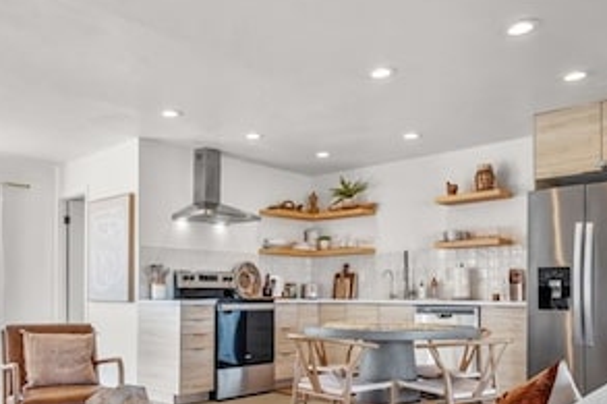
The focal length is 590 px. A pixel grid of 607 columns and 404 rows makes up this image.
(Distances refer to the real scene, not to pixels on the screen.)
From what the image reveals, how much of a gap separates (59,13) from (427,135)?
12.0ft

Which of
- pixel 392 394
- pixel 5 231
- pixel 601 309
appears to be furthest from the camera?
pixel 5 231

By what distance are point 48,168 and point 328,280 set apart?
11.7ft

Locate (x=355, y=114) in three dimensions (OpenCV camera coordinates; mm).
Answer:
(383, -680, 5042)

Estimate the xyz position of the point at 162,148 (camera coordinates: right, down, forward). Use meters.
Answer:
(-1.40, -0.51, 5.74)

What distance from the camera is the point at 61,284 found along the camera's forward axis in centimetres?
634

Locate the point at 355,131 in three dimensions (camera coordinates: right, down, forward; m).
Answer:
(0.42, -0.60, 5.54)

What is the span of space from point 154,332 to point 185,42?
2.89 meters

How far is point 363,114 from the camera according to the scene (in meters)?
5.05

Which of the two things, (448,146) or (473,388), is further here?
(448,146)

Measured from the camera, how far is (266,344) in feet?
19.2

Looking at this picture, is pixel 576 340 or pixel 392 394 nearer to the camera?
pixel 392 394

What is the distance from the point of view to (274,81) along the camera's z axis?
4168mm

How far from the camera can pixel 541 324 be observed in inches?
187

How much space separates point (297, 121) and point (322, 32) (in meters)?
1.74

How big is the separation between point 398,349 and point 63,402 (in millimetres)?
2098

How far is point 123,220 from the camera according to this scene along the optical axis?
5574 mm

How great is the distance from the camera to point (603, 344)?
445 centimetres

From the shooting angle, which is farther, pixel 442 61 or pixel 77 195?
pixel 77 195

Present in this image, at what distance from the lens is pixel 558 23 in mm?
3473

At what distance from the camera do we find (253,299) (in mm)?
5877

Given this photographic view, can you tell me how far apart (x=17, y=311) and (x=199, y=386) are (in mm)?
2360

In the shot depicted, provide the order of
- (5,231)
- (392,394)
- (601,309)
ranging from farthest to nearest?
(5,231) > (601,309) > (392,394)
